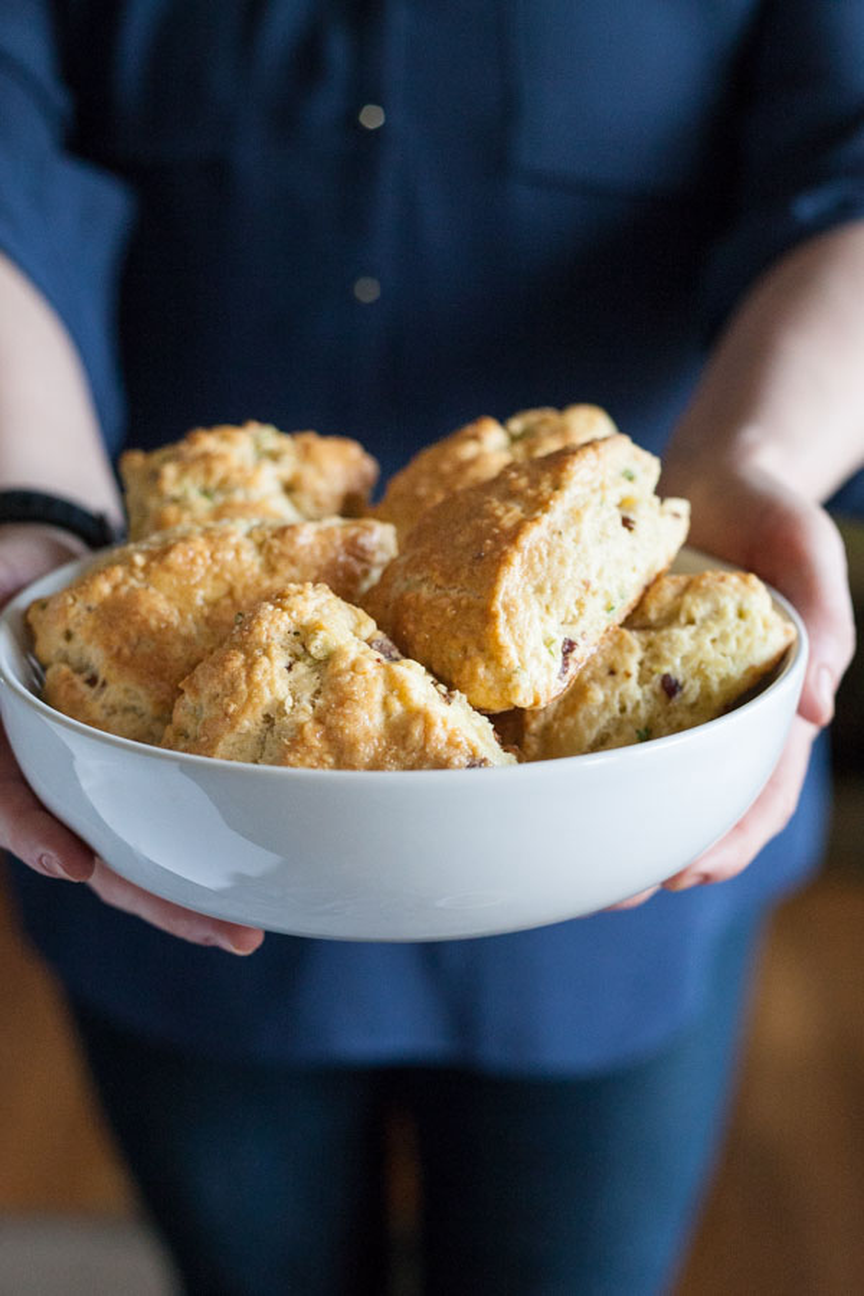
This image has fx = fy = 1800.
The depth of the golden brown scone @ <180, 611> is 51.0 centimeters.
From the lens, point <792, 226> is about 69.9 centimeters away.
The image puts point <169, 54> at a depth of 73.4 centimeters.
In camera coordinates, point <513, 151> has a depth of 71.8 centimeters.
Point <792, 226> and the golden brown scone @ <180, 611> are 32.2 centimeters apart.
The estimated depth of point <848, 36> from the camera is 69.5 centimeters.
